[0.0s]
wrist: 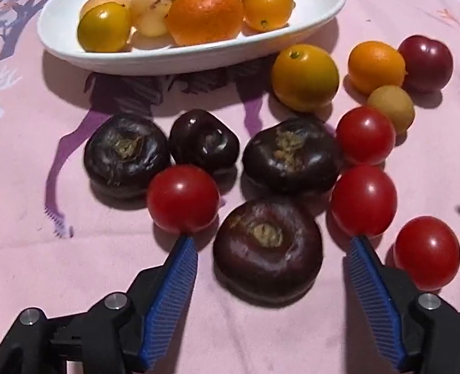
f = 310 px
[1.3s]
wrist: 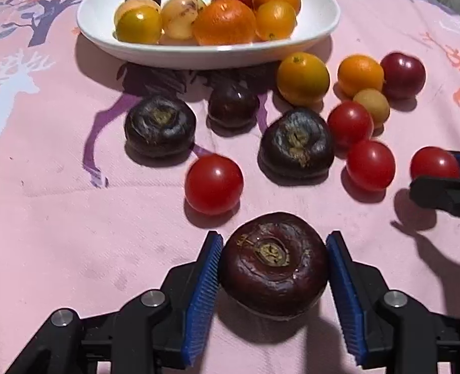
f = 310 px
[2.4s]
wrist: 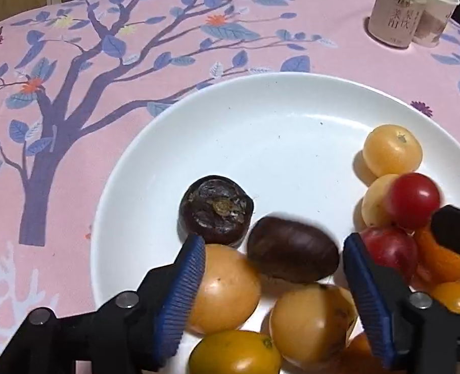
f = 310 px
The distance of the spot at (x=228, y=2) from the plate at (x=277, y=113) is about 24 cm.
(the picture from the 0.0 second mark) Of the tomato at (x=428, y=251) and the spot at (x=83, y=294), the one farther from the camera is the spot at (x=83, y=294).
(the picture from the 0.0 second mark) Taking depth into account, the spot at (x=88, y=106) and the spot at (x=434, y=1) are 37 cm apart.
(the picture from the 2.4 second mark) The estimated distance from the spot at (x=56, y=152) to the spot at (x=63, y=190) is 4 cm.
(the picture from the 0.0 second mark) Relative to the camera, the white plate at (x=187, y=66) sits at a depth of 16 cm.
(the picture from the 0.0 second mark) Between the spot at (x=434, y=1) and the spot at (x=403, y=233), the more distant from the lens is the spot at (x=434, y=1).
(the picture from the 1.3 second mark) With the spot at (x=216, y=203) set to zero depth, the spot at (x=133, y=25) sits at 6 cm.
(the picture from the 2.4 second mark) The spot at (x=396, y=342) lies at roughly 6 cm from the camera.
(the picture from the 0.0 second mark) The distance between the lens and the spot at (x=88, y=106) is 18 cm.
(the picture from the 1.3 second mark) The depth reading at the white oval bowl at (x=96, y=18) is 25 cm.
